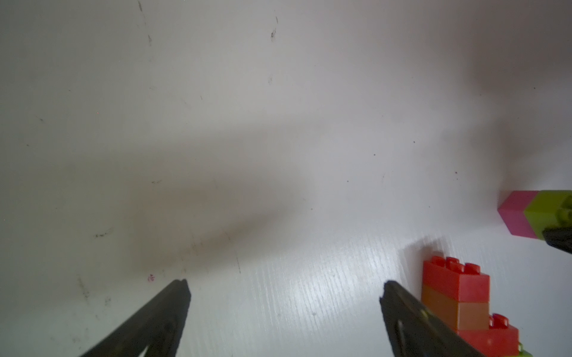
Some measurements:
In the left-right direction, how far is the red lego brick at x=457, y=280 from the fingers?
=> 0.134 meters right.
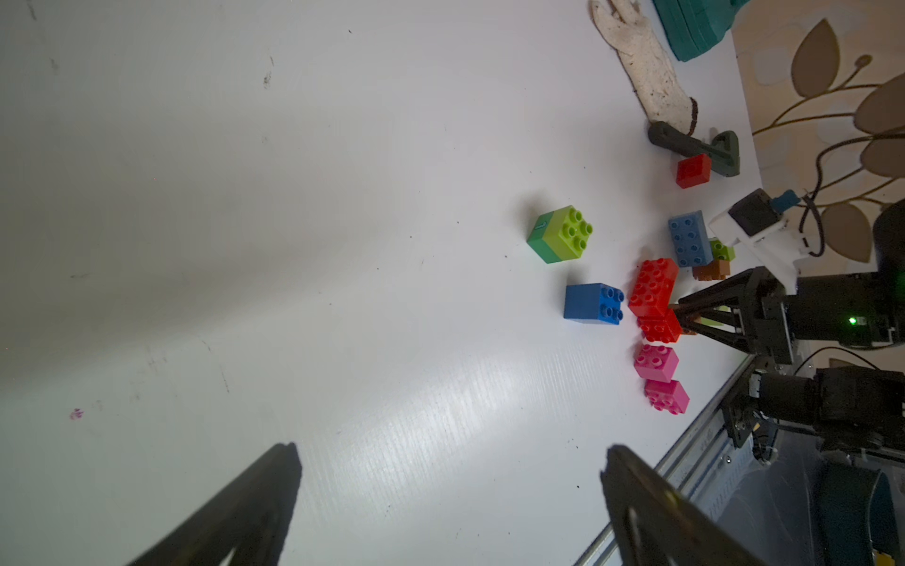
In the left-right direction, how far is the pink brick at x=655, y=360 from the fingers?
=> 0.226 meters right.
